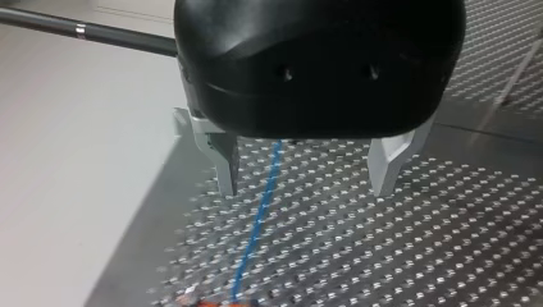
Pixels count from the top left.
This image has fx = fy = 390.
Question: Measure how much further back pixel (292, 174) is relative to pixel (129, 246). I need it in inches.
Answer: I'd say 2.9 inches.

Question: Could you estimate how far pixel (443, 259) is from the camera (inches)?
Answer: Roughly 15.2 inches from the viewpoint.

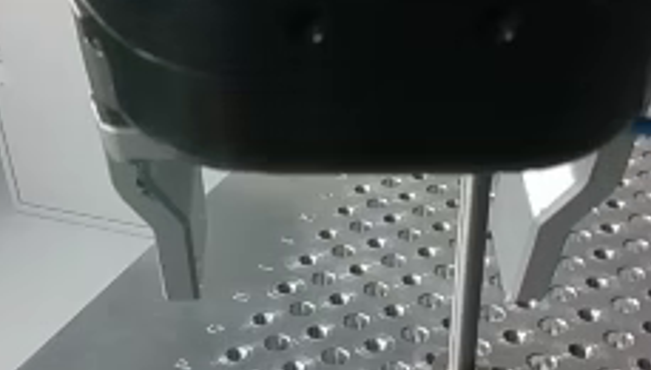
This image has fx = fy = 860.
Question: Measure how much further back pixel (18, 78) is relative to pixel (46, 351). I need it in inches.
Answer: I'd say 51.3 inches.

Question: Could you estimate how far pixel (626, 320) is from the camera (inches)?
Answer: Roughly 11.3 inches from the viewpoint.

